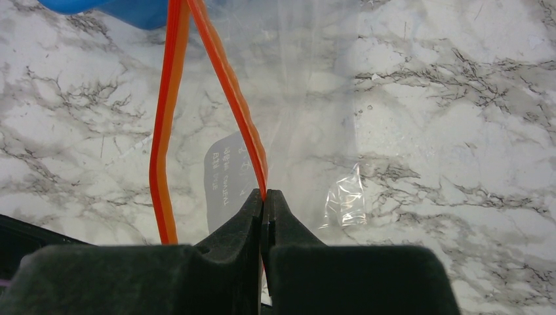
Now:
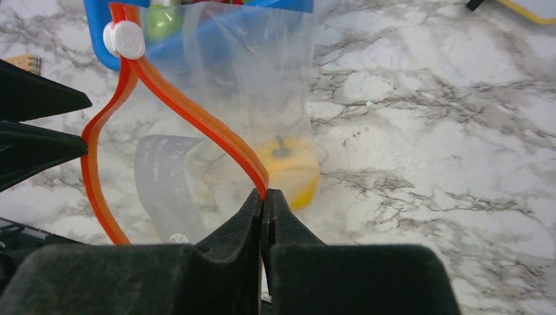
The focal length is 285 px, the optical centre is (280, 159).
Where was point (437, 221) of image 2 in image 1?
[442, 217]
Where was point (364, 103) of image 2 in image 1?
[369, 76]
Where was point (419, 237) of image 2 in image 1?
[420, 234]
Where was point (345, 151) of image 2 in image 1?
[344, 131]
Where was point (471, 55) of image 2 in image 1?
[499, 26]
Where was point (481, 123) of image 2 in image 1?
[502, 107]
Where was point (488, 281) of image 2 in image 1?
[492, 284]
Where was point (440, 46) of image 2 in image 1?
[464, 12]
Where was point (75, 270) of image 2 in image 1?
on the gripper
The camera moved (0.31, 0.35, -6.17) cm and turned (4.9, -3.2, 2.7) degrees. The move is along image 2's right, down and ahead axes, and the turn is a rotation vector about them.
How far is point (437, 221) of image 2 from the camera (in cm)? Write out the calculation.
Same point in image 1: (442, 217)
Lens distortion: small
Without the rotation = (442, 217) rotated by (-4.9, 3.2, -2.7) degrees = (471, 237)
Disparity in x = 471 − 437 = 34 px
Pixels from centre = 471 − 280 = 191 px
Depth = (focal length × move right − pixels from centre × move ahead) ÷ disparity = (285 × 0.31 − 191 × (-6.17)) ÷ 34 = (88.35 − (-1178.47)) ÷ 34 = 1266.82 ÷ 34 = 37.3 cm
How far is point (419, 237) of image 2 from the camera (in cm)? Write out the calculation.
Same point in image 1: (420, 234)
Lens distortion: small
Without the rotation = (420, 234) rotated by (-4.9, 3.2, -2.7) degrees = (449, 256)
Disparity in x = 449 − 419 = 30 px
Pixels from centre = 449 − 280 = 169 px
Depth = (focal length × move right − pixels from centre × move ahead) ÷ disparity = (285 × 0.31 − 169 × (-6.17)) ÷ 30 = (88.35 − (-1042.73)) ÷ 30 = 1131.08 ÷ 30 = 37.7 cm
